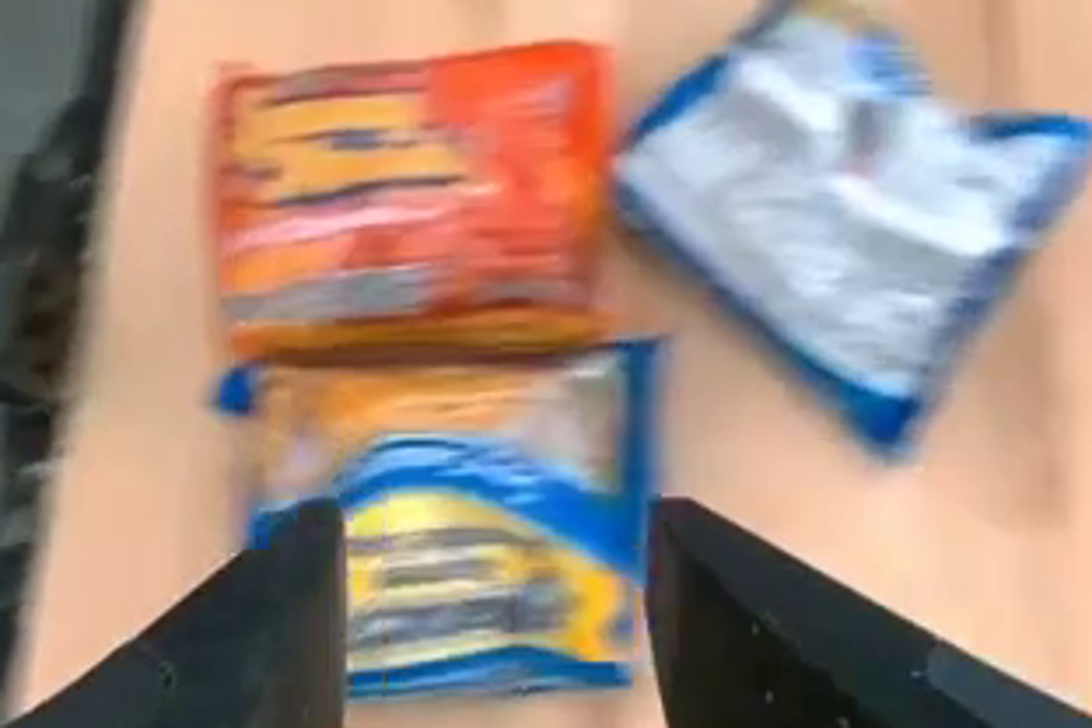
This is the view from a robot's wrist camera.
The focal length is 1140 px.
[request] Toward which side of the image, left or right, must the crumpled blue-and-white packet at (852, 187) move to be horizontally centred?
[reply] left
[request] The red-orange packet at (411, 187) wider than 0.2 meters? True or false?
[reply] false
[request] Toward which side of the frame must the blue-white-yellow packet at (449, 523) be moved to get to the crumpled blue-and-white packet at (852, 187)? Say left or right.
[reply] right
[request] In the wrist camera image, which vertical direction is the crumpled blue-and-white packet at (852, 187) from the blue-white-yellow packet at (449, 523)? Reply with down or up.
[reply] up
